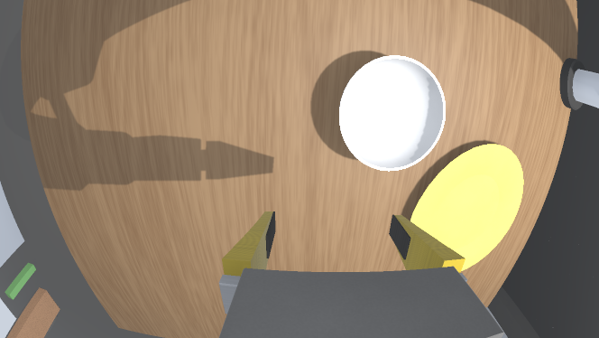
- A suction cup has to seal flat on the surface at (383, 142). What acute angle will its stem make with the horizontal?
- Roughly 55°
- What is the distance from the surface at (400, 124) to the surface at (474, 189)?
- Roughly 16 cm
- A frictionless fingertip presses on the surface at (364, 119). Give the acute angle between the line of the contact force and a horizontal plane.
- Roughly 89°
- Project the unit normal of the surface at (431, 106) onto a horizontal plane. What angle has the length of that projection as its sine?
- Roughly 60°
